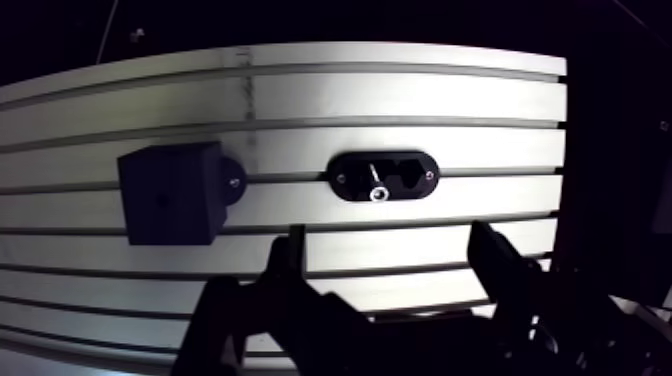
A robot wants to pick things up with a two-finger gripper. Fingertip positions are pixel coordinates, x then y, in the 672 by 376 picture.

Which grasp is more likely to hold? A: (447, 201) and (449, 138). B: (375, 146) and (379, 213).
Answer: B

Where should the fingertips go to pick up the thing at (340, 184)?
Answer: [[384, 145], [388, 212]]

